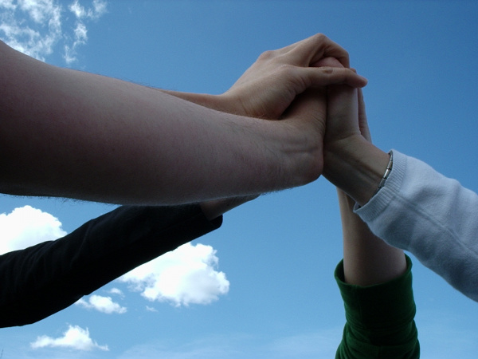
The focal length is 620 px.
At what distance from the camera does the silver bracelet appear (cm)? No need to be exact. Number only.
67
